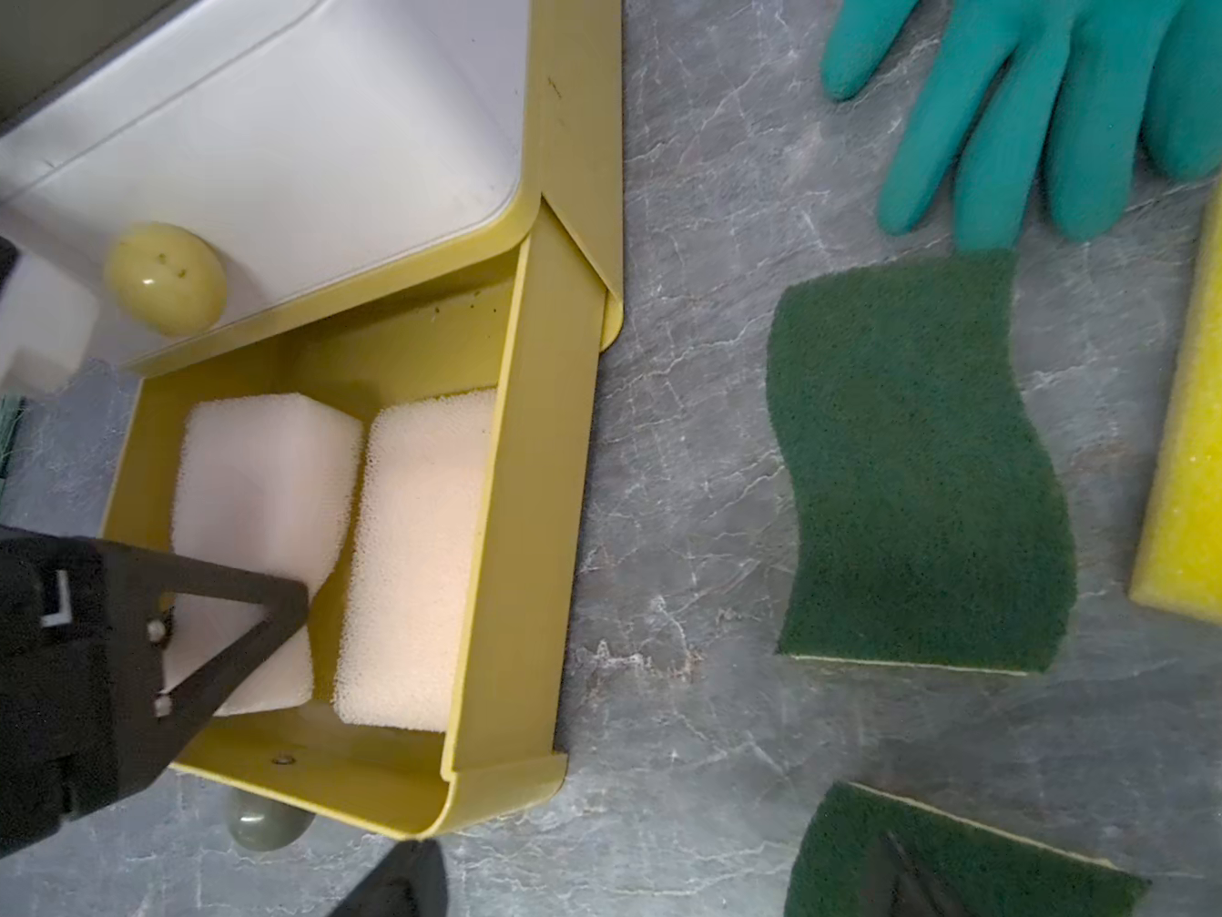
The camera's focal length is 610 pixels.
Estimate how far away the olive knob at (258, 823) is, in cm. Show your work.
Physical size ≈ 2.5 cm
Edges: (228, 814), (300, 837)
Size in pixels = √((300 - 228)² + (837 - 814)²) = 76 px
Depth = focal length × physical size / size in pixels = 610 × 2.5 / 76 = 20.1 cm
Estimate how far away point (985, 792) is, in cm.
16.3
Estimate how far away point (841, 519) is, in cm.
17.1
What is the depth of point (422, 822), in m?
0.17
